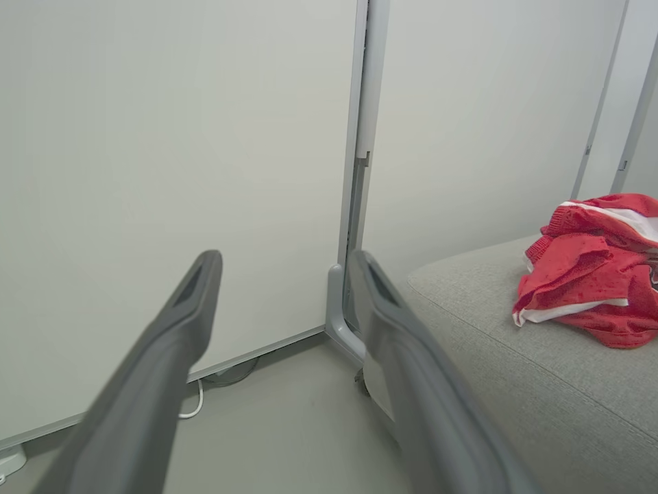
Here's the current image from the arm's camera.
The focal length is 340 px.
Estimate how far the surface at [162, 110] lies from the surface at [241, 304] in the physical scene. Give it in centimeters.
39.7 cm
Camera distance of the surface at [162, 110] (centimeters)?
48.1 cm
Tell me if the surface at [128, 154] is beyond 31 cm from the camera. Answer yes or no.
yes
Can you tell me which is farther away, the surface at [177, 155] or the surface at [241, 304]?
the surface at [241, 304]
